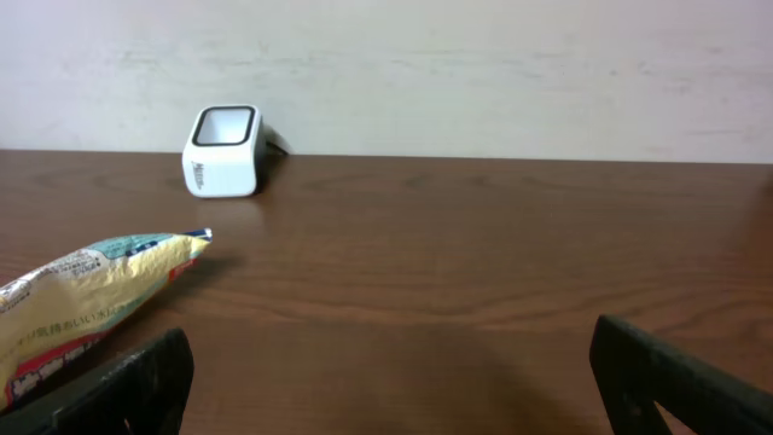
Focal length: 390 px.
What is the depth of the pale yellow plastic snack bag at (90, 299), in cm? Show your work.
True size ~ 5.9 cm
Edges: (61, 258), (111, 328)
Apparent size = sqrt((111 - 61)**2 + (328 - 258)**2) = 86 px
Distance = focal length * true size / apparent size = 390 * 5.9 / 86 = 26.8 cm
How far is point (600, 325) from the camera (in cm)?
9.3
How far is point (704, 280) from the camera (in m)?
0.354
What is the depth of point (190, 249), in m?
0.321
